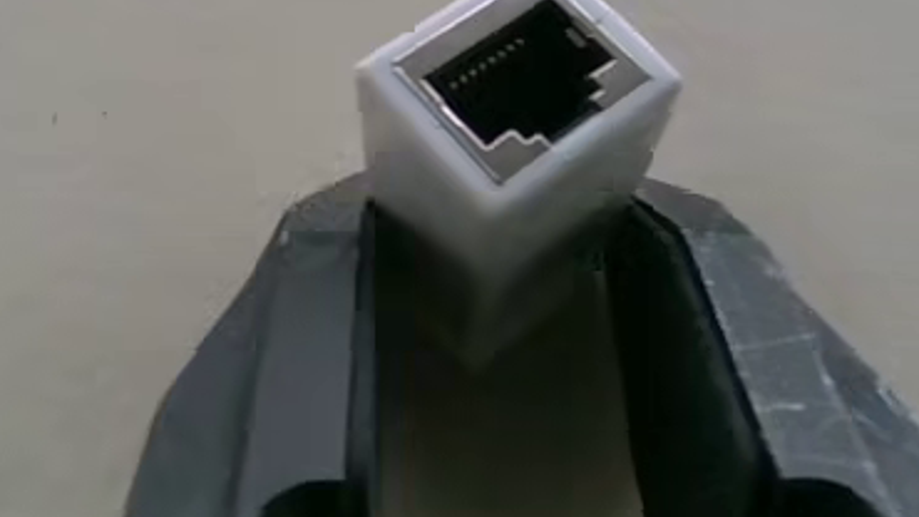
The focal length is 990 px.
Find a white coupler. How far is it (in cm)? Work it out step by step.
Location: (515, 115)
Edge pixels: (407, 223), (646, 39)
Size in pixels = sqrt((646 - 407)^2 + (223 - 39)^2) = 302 px
True size: about 2.4 cm
Depth = focal length * true size / size in pixels = 990 * 2.4 / 302 = 7.9 cm
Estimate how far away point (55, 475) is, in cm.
9.1
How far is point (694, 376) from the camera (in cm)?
7.0
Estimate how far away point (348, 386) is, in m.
0.064
